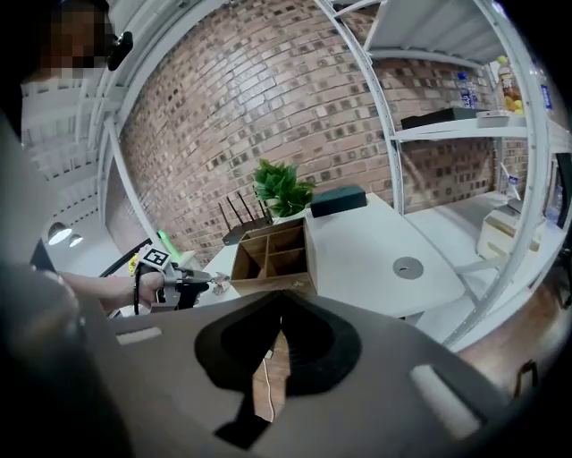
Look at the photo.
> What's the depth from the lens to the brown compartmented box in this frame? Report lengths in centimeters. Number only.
30.1
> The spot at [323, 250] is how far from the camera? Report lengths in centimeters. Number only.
37.8
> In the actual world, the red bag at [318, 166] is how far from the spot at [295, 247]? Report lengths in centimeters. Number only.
Not in frame
